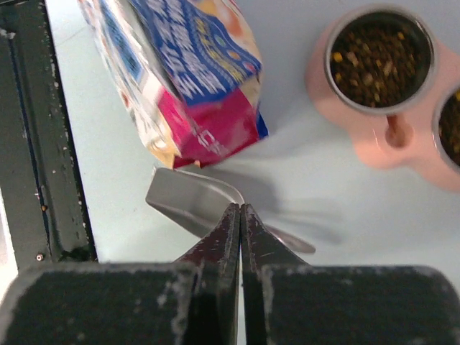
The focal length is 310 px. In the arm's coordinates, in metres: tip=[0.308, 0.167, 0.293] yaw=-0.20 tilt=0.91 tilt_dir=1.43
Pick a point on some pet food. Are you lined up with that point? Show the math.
Pet food: at (378, 61)
Going straight down, the gripper lands at: (257, 190)
Gap right in the image ~ 0.151 m
Gap up in the image ~ 0.159 m
Image right, in the arm's axes = (cos(yaw), sin(yaw)) = (cos(-0.20), sin(-0.20)) = (0.980, -0.199)
Image up, in the arm's axes = (-sin(yaw), cos(yaw)) = (0.199, 0.980)
Move = gap right * image right + gap up * image up = 0.151 * (0.980, -0.199) + 0.159 * (0.199, 0.980) = (0.180, 0.126) m
Goal = tip + move = (0.308, 0.167) + (0.180, 0.126) = (0.488, 0.293) m
Length of the move = sqrt(0.180**2 + 0.126**2) = 0.220 m
Lined up (within 0.02 m)? 0.220 >= 0.02, so no
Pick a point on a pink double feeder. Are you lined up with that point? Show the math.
Pink double feeder: at (394, 154)
Going straight down, the gripper lands at: (257, 190)
Gap right in the image ~ 0.167 m
Gap up in the image ~ 0.043 m
Image right, in the arm's axes = (cos(yaw), sin(yaw)) = (cos(-0.20), sin(-0.20)) = (0.980, -0.199)
Image up, in the arm's axes = (-sin(yaw), cos(yaw)) = (0.199, 0.980)
Move = gap right * image right + gap up * image up = 0.167 * (0.980, -0.199) + 0.043 * (0.199, 0.980) = (0.172, 0.009) m
Goal = tip + move = (0.308, 0.167) + (0.172, 0.009) = (0.480, 0.176) m
Length of the move = sqrt(0.172**2 + 0.009**2) = 0.172 m
Lined up (within 0.02 m)? 0.172 >= 0.02, so no
